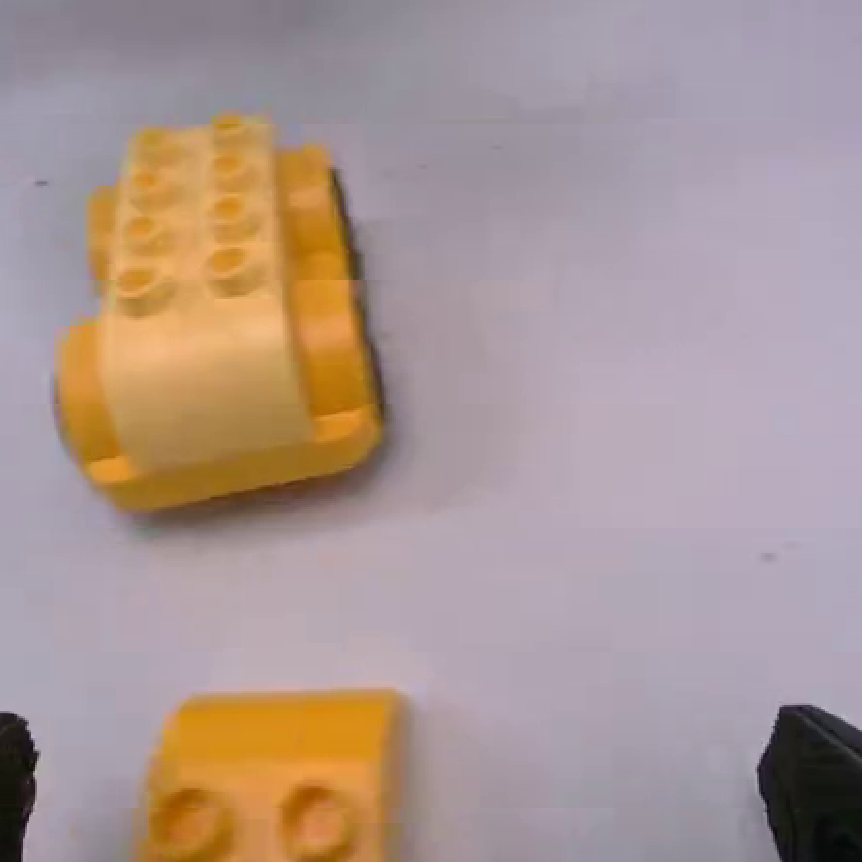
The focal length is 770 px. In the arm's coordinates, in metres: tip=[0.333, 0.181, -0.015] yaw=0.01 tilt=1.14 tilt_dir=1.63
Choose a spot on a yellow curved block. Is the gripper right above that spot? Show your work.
Yellow curved block: at (216, 379)
Where the gripper would land: (416, 795)
Offset right in the image ≈ -0.031 m
Offset up in the image ≈ 0.062 m
Image right, in the arm's axes = (cos(yaw), sin(yaw)) = (cos(0.01), sin(0.01)) = (1.000, 0.010)
Image up, in the arm's axes = (-sin(yaw), cos(yaw)) = (-0.010, 1.000)
Move = offset right × image right + offset up × image up = -0.031 × (1.000, 0.010) + 0.062 × (-0.010, 1.000) = (-0.032, 0.062) m
Target = tip + move = (0.333, 0.181) + (-0.032, 0.062) = (0.301, 0.243) m
Length of the move = √((-0.032)² + 0.062²) = 0.070 m
Lined up (within 0.02 m)? 0.070 ≥ 0.02, so no
